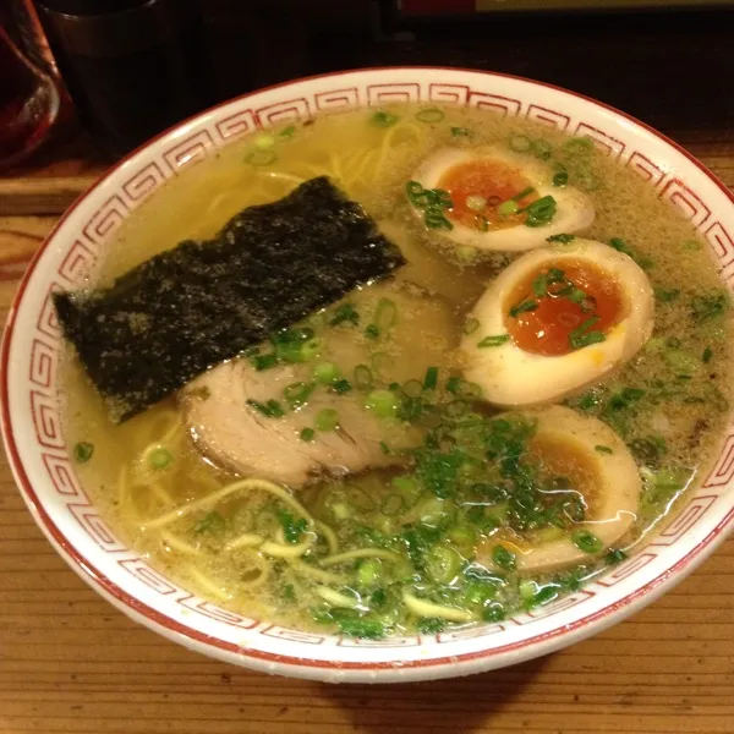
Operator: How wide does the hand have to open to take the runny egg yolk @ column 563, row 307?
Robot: 0.032 m.
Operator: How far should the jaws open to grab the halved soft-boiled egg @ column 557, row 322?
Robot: 0.038 m.
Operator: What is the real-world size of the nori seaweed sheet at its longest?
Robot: 0.090 m.
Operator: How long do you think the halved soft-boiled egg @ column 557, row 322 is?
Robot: 0.054 m.
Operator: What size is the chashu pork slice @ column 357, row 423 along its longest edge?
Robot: 0.072 m.
